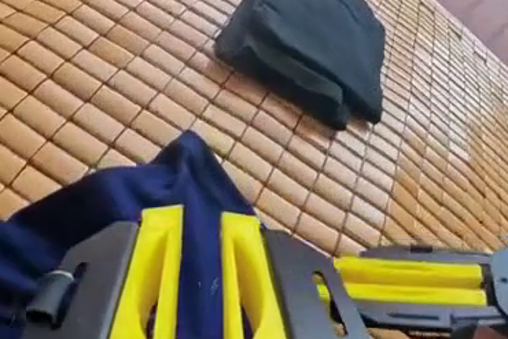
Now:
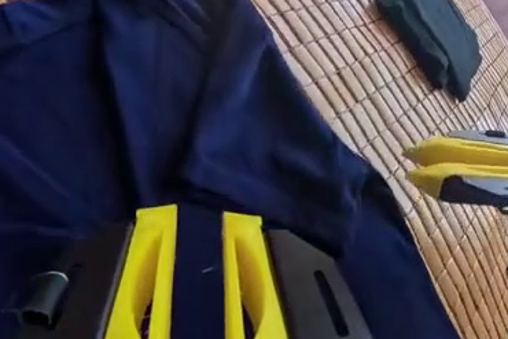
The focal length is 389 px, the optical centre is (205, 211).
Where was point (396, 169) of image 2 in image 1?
hidden
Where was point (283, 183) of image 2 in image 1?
out of view
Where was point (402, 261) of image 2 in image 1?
out of view
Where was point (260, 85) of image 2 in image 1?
out of view
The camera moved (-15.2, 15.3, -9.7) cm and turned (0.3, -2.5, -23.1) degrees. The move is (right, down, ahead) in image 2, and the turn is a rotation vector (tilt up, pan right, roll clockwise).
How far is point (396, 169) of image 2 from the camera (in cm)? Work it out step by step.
Same point in image 1: hidden, so can't triangulate
Estimated depth ≈ 39.0 cm
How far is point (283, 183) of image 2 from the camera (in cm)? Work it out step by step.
Same point in image 1: out of view, so can't triangulate
Estimated depth ≈ 30.2 cm
